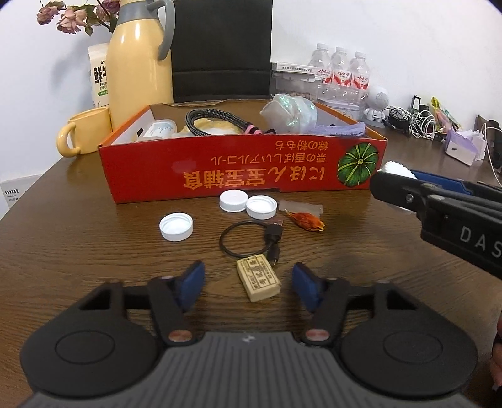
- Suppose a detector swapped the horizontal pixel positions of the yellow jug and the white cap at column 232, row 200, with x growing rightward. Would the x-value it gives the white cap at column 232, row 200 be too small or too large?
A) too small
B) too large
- A) too small
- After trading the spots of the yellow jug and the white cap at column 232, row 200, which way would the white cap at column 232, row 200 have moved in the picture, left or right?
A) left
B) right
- A) left
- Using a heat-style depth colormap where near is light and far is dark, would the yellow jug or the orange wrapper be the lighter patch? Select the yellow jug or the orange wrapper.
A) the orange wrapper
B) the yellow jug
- A) the orange wrapper
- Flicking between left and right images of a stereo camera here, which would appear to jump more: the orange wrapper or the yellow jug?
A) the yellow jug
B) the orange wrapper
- B) the orange wrapper
